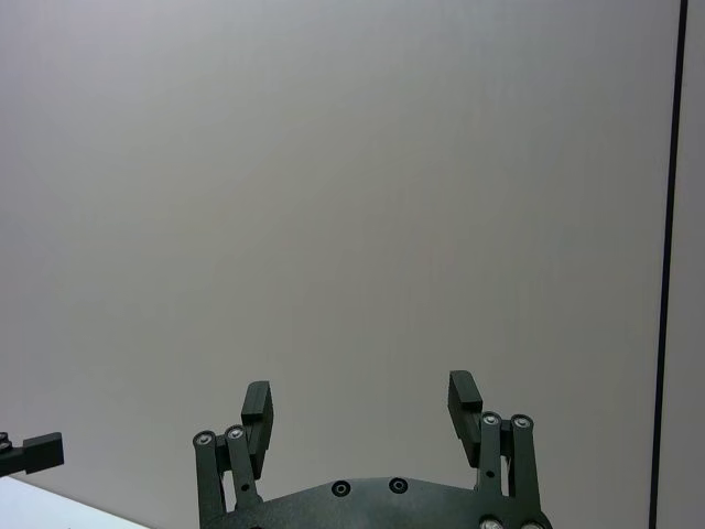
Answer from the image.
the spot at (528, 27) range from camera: 12 inches
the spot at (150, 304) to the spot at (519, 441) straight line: 16 inches
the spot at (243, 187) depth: 16 inches
